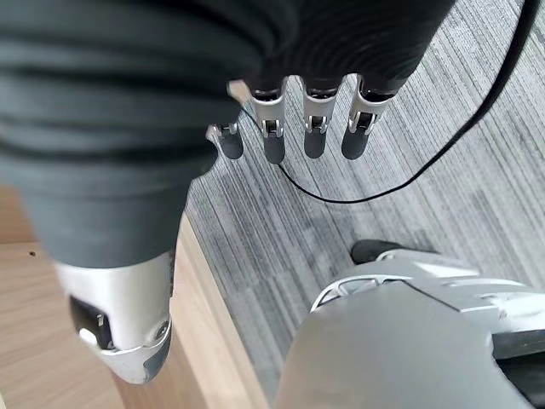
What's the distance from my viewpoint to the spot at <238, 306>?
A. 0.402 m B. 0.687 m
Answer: B.
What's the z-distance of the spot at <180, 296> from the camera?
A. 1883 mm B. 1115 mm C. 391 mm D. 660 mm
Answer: D.
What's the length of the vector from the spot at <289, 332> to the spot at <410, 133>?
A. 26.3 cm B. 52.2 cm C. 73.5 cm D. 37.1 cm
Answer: B.
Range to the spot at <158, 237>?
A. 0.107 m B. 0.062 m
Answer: B.
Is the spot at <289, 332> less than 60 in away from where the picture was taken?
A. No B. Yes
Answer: B.
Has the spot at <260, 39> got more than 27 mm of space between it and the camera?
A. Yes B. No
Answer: A.
